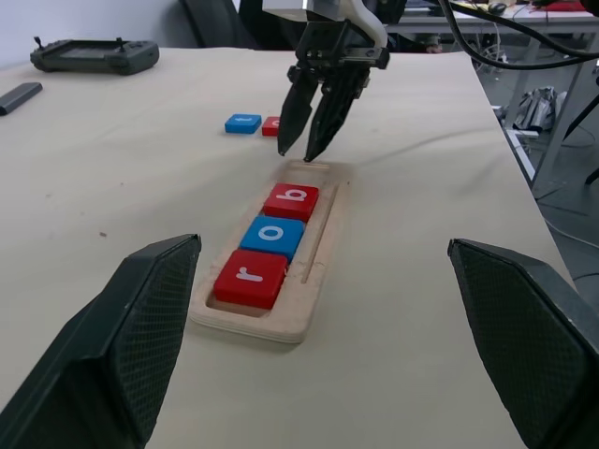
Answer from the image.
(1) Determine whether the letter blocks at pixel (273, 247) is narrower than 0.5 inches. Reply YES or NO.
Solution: NO
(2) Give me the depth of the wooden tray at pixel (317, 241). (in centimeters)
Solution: The wooden tray at pixel (317, 241) appears at a camera distance of 22.6 centimeters.
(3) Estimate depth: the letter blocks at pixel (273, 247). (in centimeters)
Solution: Looking through the camera, the letter blocks at pixel (273, 247) is about 21.2 centimeters away.
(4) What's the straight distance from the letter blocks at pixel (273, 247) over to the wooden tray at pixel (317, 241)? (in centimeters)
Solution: The letter blocks at pixel (273, 247) and the wooden tray at pixel (317, 241) are 2.9 centimeters apart.
